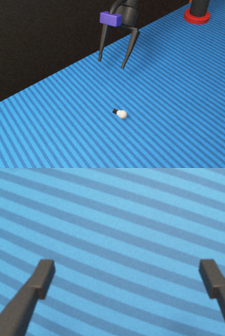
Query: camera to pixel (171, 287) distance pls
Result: Pixel (171, 287) sits about 14.8 centimetres away.
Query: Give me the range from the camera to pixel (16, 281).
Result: 16.1 centimetres, roughly.
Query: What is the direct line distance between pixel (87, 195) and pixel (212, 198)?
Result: roughly 8.6 centimetres
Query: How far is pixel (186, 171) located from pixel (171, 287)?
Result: Approximately 8.1 centimetres.
